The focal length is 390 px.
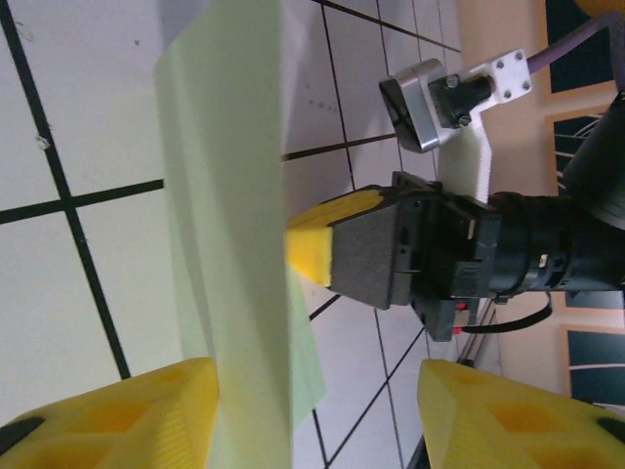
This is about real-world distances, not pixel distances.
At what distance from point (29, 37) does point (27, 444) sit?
12.7cm

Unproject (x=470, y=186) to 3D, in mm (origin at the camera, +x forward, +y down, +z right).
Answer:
(192, -25, 80)

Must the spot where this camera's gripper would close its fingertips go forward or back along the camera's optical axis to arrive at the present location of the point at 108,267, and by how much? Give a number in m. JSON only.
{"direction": "forward", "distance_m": 0.049}

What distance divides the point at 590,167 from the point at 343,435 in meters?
0.224

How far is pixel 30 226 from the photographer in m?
0.123

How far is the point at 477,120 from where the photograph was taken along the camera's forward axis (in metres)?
0.184

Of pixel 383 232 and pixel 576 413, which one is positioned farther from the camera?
pixel 383 232

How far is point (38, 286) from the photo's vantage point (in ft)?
0.408

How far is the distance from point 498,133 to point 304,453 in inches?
23.13

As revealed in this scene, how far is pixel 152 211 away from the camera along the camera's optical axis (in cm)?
15.8

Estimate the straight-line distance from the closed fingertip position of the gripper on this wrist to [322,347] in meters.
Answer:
0.165

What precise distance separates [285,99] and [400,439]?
1.012ft

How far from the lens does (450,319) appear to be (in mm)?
187

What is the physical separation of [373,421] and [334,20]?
31.0 centimetres

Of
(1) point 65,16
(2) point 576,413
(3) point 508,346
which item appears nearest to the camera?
(2) point 576,413

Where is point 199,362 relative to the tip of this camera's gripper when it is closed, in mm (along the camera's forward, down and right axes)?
(-8, -6, -26)

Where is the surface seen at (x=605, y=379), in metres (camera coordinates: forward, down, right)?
(0.645, 0.241, 0.498)

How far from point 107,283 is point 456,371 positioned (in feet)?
0.403

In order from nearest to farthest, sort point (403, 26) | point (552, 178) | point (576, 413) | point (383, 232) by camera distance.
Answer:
point (576, 413) → point (383, 232) → point (403, 26) → point (552, 178)

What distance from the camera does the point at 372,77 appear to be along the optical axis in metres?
0.328

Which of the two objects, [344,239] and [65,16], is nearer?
[65,16]

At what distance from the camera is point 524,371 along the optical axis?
0.717 metres

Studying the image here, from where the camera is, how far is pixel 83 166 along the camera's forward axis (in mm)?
137

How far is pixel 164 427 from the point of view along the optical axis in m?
0.063

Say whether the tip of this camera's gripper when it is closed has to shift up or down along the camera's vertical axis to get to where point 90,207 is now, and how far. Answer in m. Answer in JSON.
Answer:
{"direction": "up", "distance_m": 0.045}

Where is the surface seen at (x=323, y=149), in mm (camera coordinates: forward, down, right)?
(264, -60, 9)

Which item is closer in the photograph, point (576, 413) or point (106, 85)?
point (576, 413)
